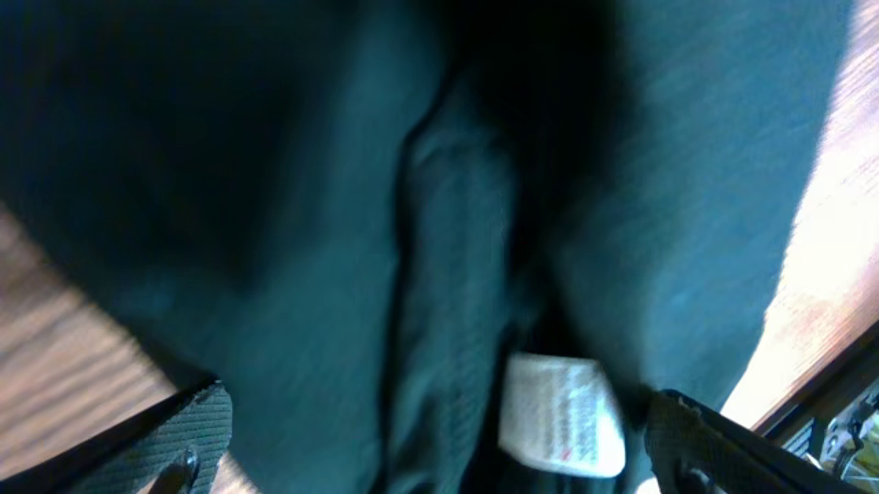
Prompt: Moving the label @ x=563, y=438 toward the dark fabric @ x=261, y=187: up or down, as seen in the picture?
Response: up

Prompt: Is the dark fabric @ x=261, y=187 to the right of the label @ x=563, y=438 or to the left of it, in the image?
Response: left

